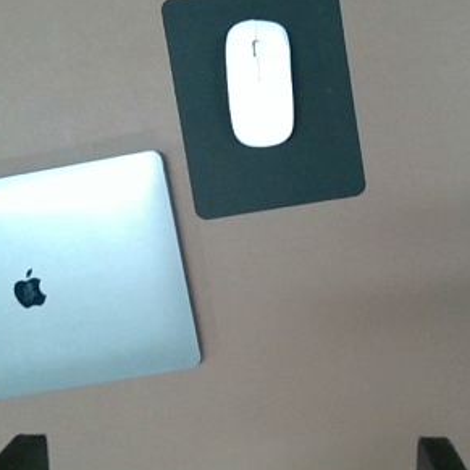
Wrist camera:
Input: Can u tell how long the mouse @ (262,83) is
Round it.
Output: approximately 11 cm
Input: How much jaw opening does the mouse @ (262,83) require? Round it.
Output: approximately 6 cm
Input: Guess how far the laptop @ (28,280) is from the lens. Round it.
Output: approximately 60 cm
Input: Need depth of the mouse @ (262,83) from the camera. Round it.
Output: approximately 56 cm
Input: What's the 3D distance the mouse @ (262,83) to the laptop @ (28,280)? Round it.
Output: approximately 29 cm
